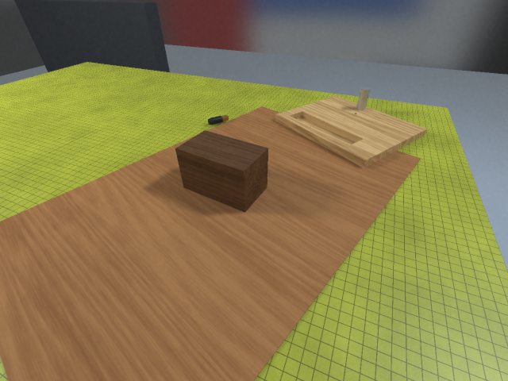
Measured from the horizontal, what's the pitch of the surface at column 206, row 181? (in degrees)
About 90 deg
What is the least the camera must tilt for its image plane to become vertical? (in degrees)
About 39 deg
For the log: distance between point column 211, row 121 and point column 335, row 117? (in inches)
About 8.2 inches
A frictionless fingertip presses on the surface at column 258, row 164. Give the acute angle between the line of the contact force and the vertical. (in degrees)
About 89 deg
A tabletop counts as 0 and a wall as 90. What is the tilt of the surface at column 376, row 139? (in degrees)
About 0 deg
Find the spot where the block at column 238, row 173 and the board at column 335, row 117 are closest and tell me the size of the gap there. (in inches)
About 5.0 inches
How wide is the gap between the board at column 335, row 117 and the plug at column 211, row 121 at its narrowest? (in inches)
About 3.2 inches
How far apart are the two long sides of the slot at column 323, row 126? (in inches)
About 1.2 inches
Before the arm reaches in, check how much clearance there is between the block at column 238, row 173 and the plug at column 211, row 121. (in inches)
About 5.0 inches
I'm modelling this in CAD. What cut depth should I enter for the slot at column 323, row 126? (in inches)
About 0.4 inches
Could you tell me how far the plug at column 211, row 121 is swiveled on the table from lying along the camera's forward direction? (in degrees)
About 60 deg
